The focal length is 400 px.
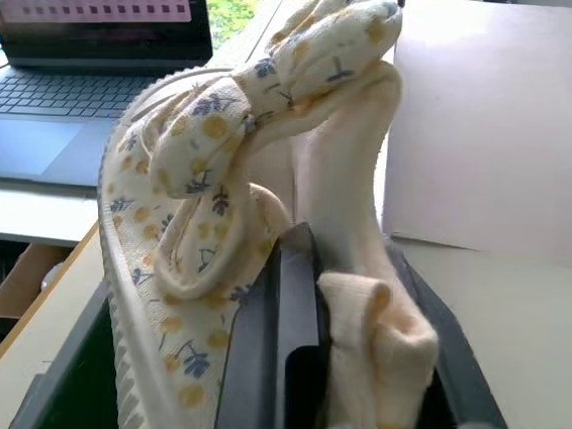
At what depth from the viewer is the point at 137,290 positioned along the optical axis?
10.8 cm

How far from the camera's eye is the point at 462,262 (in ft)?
0.664

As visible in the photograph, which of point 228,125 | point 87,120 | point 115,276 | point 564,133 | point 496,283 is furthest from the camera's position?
point 87,120

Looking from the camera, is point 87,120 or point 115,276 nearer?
point 115,276

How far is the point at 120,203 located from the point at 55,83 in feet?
1.548

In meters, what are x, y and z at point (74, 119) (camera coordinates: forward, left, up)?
(0.444, 0.234, 0.105)

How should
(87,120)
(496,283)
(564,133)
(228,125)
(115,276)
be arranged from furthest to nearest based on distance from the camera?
(87,120) → (564,133) → (496,283) → (115,276) → (228,125)

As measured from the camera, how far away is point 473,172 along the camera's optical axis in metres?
0.250

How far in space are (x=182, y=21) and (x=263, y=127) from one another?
0.441 m

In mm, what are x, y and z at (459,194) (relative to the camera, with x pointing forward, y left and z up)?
(237, -104, 12)

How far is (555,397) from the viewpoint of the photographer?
0.152 meters

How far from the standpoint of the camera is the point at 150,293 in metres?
0.106

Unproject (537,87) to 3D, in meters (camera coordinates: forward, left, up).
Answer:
(0.315, -0.204, 0.104)

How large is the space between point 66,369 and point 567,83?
1.273 feet

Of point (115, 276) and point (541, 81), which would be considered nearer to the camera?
point (115, 276)

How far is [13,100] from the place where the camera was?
1.594 ft

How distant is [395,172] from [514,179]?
0.074 meters

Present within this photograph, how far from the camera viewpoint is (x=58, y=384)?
10.0cm

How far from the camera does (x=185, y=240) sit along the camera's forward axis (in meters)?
0.108

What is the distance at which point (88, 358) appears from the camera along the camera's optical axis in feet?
0.331

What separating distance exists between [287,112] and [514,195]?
202mm

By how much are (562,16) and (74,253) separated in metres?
0.496

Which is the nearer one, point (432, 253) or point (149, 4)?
point (432, 253)
